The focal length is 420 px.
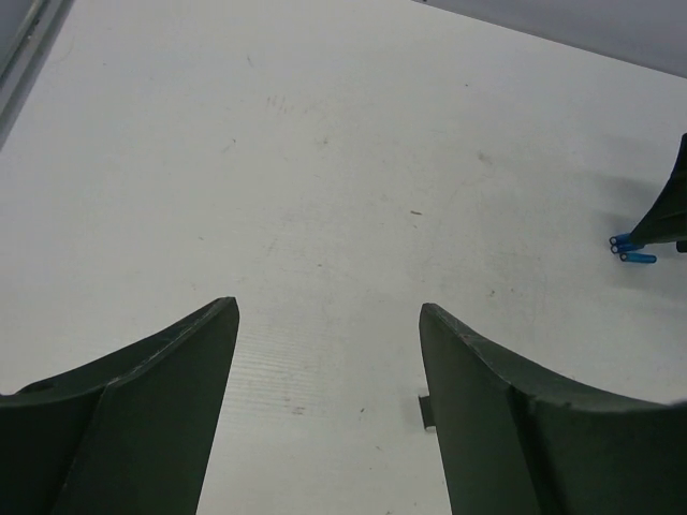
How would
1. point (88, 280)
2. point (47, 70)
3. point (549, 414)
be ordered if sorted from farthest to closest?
point (47, 70), point (88, 280), point (549, 414)

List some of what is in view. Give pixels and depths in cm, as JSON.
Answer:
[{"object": "batteries", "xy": [631, 251], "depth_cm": 49.5}]

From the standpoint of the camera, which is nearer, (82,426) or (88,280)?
(82,426)

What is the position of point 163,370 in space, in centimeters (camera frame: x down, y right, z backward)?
(2.4, -3.9, -9.1)

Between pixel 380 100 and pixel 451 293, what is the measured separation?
24.5 cm

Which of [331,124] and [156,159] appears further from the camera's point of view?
[331,124]

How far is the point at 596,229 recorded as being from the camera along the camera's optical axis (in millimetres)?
497

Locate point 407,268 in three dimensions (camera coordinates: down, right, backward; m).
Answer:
(0.006, 0.065, -0.415)

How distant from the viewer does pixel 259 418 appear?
0.33 m

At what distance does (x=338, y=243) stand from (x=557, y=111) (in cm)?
38.6

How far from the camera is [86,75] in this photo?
41.7 centimetres

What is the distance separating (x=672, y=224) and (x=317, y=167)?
357 mm

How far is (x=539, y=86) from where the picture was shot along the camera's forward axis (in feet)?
1.91

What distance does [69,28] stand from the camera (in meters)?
0.43

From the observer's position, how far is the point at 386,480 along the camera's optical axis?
33.4cm

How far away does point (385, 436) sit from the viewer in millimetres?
348

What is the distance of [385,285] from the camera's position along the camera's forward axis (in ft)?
1.32

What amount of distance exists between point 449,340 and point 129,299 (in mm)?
309
